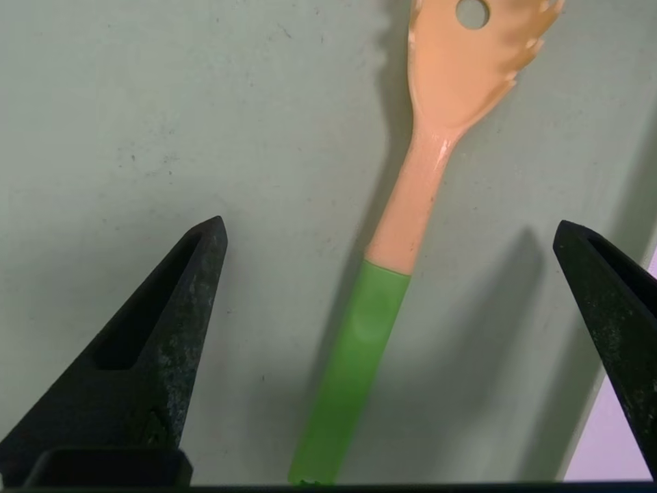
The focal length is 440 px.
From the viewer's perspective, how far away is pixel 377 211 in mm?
131

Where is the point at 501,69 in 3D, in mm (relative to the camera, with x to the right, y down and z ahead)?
(47, -48, 117)

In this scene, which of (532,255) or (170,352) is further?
(532,255)

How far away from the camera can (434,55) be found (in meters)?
0.116

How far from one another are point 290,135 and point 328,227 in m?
0.029

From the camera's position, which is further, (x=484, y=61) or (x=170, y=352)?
(x=484, y=61)

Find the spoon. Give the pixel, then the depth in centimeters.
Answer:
(400, 226), 11.9 centimeters

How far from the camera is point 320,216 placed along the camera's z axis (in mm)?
132

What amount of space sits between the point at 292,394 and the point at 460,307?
0.059 meters

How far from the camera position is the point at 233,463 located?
0.142m

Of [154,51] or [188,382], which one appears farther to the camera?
[154,51]

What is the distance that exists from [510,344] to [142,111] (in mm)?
131

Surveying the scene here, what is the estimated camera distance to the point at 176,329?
3.46 inches

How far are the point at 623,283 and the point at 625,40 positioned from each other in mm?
81

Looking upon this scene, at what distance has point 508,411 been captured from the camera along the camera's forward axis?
0.453 ft

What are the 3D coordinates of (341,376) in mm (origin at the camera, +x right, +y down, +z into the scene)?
(4, 37, 126)

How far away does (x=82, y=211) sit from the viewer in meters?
0.134

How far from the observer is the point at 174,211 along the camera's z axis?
0.437 ft
